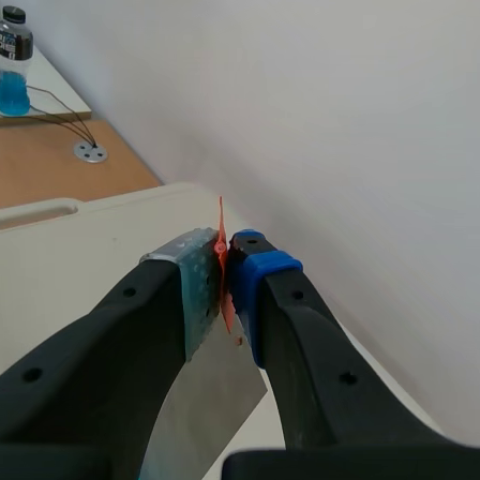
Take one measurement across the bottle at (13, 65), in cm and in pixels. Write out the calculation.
Actual size: about 22.2 cm
Edges: (13, 6), (13, 115)
Size in the image = 115 - 6 = 109 px
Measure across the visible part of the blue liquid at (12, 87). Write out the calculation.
Actual size: about 9.0 cm
Edges: (12, 72), (12, 115)
Size in the image = 115 - 72 = 43 px
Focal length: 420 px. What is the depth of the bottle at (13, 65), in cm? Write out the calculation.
Depth = focal length * actual size / size in the image = 420 * 22.2 / 109 = 85.5 cm
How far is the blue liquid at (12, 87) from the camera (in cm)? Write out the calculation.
Depth = focal length * actual size / size in the image = 420 * 9.0 / 43 = 87.9 cm
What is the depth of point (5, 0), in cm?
120.3
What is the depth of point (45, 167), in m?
0.87
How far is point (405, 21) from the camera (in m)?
0.54
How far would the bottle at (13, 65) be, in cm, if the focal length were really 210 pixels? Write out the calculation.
Depth = focal length * actual size / size in the image = 210 * 22.2 / 109 = 42.8 cm
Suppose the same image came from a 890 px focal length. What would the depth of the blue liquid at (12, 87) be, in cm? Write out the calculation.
Depth = focal length * actual size / size in the image = 890 * 9.0 / 43 = 186.3 cm
